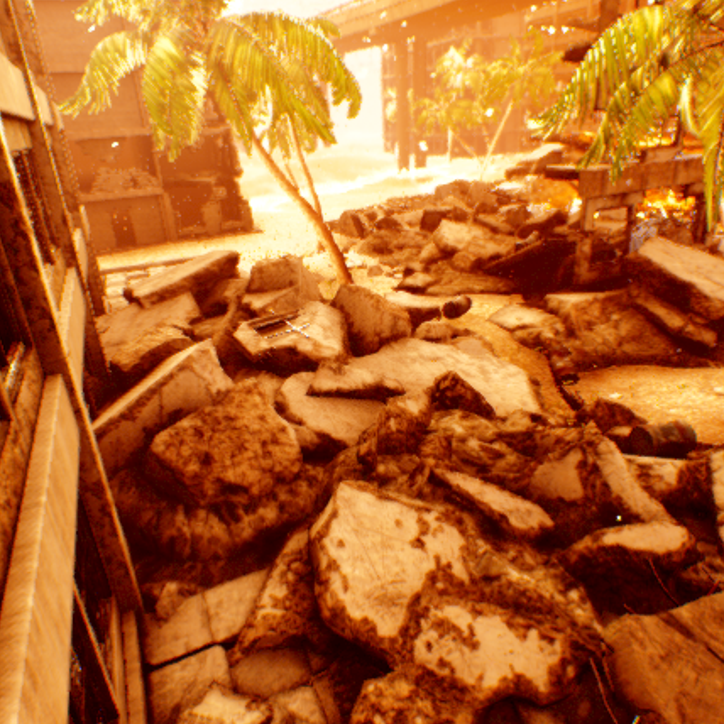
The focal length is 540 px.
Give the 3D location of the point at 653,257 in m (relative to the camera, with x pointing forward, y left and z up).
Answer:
(14.19, -7.58, 2.71)

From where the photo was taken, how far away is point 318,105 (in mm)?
22700

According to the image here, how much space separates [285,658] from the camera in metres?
5.99

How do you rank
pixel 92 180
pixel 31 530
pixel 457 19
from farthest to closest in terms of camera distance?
pixel 457 19 > pixel 92 180 > pixel 31 530

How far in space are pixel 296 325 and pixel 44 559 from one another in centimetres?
831

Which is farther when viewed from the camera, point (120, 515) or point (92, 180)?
point (92, 180)

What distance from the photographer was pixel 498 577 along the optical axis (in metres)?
6.30

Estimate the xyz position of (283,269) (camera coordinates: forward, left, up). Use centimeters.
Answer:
(1237, 181, 212)

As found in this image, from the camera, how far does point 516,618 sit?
583 centimetres

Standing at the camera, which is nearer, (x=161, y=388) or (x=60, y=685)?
(x=60, y=685)

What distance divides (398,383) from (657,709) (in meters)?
6.64

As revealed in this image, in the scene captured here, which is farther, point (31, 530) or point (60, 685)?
point (31, 530)

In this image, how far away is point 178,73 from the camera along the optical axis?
15036 mm

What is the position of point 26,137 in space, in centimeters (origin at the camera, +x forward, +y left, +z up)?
(770, 485, 323)

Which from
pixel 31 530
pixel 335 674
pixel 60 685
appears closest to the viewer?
pixel 60 685

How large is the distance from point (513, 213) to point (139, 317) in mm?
14914

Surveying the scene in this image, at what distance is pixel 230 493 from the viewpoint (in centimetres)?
745

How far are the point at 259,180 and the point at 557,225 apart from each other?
56.7 metres

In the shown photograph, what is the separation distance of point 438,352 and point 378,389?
2.78 meters

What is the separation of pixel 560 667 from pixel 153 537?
17.5ft

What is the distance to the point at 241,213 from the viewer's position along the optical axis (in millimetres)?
33011

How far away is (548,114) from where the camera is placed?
825cm

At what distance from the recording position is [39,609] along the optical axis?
2691 millimetres
